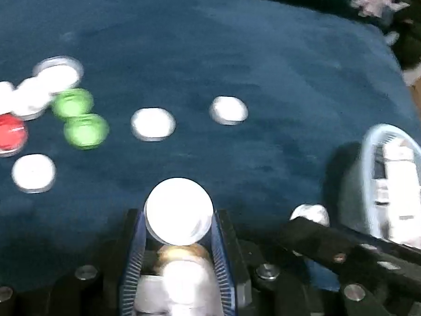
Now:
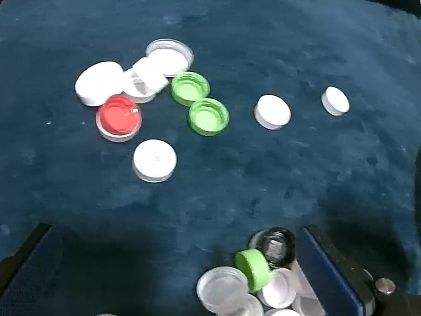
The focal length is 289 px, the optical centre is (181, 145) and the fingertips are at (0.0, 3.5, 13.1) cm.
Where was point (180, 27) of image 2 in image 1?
[77, 43]
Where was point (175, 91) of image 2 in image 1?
[58, 107]
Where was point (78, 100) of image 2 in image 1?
out of view
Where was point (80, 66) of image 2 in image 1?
out of view
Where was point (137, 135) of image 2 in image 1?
[22, 151]
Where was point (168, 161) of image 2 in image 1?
[45, 174]
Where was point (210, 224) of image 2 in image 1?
[81, 232]
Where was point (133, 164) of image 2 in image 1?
[17, 177]
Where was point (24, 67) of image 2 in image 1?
out of view
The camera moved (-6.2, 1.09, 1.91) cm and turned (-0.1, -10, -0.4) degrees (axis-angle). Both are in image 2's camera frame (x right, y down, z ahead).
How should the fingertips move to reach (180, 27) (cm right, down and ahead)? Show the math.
Same point in image 1: (77, 43)
Lens distortion: too large to triangulate
Depth by eye ≈ 29.7 cm
Right of the camera ≈ -0.1 cm
Down from the camera ≈ -12.9 cm
Offset = (right, down, depth) - fingertips = (-0.1, -12.9, 29.7) - (0.0, 3.5, 13.1) = (-0.1, -16.4, 16.6) cm
Would the fingertips close on that exact spot? no
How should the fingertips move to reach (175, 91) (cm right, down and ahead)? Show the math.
Same point in image 1: (58, 107)
Lens distortion: too large to triangulate
Depth by eye ≈ 24.5 cm
Right of the camera = (x - centre x) * depth / focal length = (175 - 181) * 24.5 / 289 = -0.5 cm
Down from the camera = (y - centre y) * depth / focal length = (91 - 145) * 24.5 / 289 = -4.6 cm
Offset = (right, down, depth) - fingertips = (-0.5, -4.6, 24.5) - (0.0, 3.5, 13.1) = (-0.5, -8.1, 11.4) cm
Would the fingertips close on that exact spot? no
